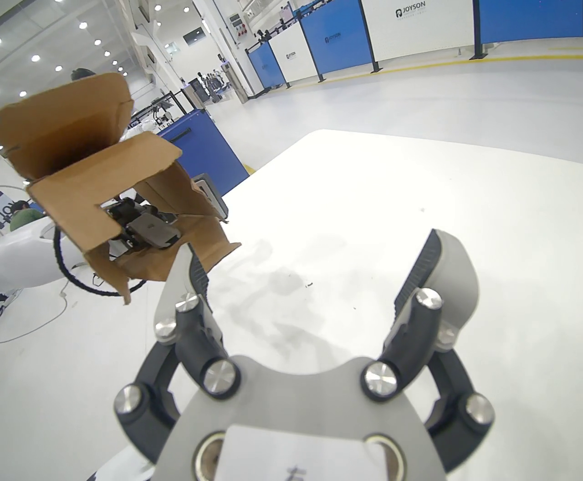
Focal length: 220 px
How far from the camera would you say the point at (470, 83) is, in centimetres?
around 189.9 centimetres
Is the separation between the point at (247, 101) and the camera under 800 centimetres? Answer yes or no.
yes
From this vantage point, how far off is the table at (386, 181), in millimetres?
around 417 millimetres
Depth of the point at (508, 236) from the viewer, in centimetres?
around 25.8 centimetres
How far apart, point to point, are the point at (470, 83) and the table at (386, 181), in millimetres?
around 2387 millimetres
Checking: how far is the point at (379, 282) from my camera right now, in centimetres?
around 28.6 centimetres
